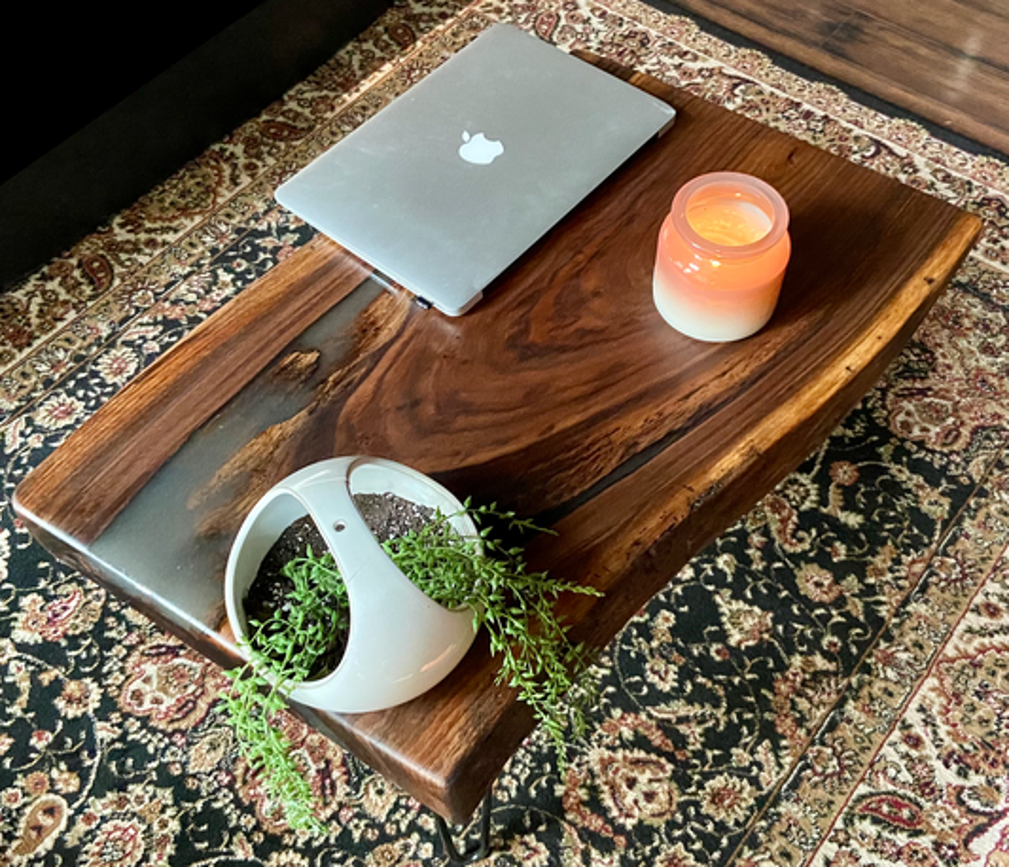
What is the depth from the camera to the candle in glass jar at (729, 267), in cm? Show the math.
Opposite edges: (720, 172), (720, 342)
Physical span parallel to the image plane ≈ 17.9 cm
Span in the image = 342 - 172 = 170 px
Focal length ≈ 930 px
Depth = focal length × physical span / span in the image = 930 × 17.9 / 170 = 97.9 cm
